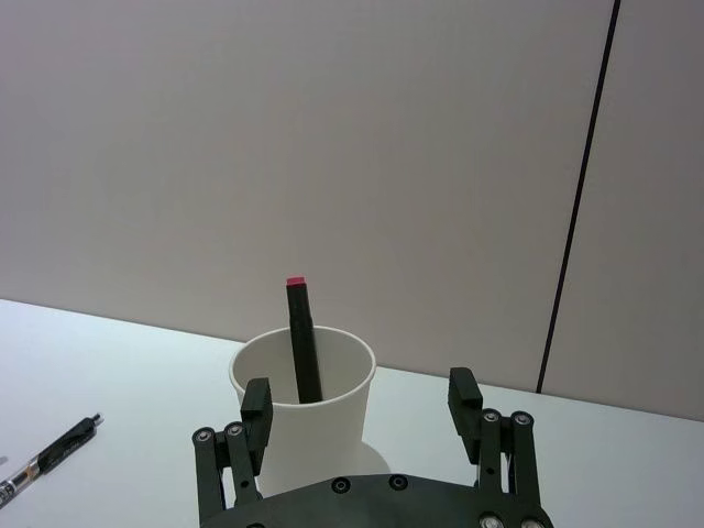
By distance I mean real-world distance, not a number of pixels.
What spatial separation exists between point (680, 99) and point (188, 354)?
494mm

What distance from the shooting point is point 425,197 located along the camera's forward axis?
1.240 ft

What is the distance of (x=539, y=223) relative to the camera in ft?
1.170

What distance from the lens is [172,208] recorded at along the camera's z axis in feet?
1.523

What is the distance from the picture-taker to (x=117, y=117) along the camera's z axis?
0.443m

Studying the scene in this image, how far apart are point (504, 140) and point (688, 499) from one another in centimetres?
29.1

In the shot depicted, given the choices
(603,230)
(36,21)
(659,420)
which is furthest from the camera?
(36,21)

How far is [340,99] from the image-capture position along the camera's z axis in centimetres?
36.9

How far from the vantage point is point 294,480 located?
0.701 ft

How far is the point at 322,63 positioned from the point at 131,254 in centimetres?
31.6

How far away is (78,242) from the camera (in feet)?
1.713

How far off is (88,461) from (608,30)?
50.4cm

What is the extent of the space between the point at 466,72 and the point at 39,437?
0.465 m

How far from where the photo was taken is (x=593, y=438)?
0.358m

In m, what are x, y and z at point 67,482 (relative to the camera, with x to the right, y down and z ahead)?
(-0.214, 0.166, 0.326)

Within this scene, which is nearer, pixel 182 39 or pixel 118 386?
pixel 182 39

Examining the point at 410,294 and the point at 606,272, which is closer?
the point at 606,272

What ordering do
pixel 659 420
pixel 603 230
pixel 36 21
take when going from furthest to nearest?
pixel 36 21 → pixel 659 420 → pixel 603 230

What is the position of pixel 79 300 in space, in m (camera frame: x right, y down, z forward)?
(-0.351, 0.048, 0.560)

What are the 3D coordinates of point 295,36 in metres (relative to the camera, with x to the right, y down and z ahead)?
(-0.045, -0.191, 0.361)

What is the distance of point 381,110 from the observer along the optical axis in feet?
1.189

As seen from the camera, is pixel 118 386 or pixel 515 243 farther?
pixel 118 386

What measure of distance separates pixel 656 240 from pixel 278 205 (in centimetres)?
32.3
